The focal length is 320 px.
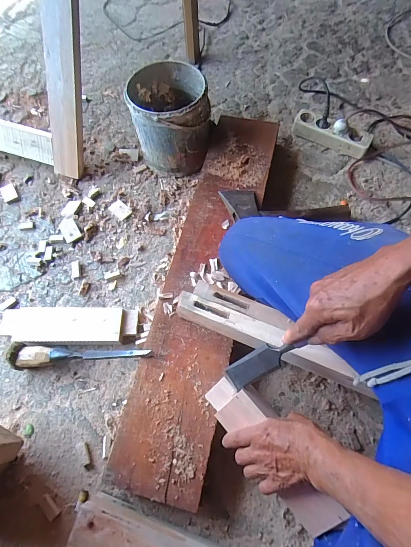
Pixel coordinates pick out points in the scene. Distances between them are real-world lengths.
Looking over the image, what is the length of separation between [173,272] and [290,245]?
9.76 inches

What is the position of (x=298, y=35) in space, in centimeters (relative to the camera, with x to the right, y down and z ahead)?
(30.6, -78.0, 104.9)

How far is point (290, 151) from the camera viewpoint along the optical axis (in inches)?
33.29

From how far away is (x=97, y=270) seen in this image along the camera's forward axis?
0.719 meters

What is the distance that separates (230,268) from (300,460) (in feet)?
0.972

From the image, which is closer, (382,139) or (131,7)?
(382,139)

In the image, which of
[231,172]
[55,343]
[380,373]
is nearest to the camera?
[380,373]

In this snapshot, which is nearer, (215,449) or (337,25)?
(215,449)

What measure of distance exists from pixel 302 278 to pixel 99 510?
1.497 feet

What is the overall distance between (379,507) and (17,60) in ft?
4.573

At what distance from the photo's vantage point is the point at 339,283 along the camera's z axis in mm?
350

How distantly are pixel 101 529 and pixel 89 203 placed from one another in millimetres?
650

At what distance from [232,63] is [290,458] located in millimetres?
1055

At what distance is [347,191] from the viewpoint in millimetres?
780

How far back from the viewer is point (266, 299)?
514 mm

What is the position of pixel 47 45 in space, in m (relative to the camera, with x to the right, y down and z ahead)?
(-0.328, -0.475, 0.667)

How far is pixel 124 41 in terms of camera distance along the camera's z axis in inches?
42.01

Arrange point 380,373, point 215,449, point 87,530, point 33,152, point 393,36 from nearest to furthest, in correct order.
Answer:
point 380,373 < point 87,530 < point 215,449 < point 33,152 < point 393,36

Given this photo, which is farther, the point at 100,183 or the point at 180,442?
the point at 100,183

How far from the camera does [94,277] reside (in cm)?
71.3

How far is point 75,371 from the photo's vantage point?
62.5cm

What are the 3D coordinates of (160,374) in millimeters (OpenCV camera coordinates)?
(-77, 174, 548)

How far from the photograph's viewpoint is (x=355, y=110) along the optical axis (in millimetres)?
923
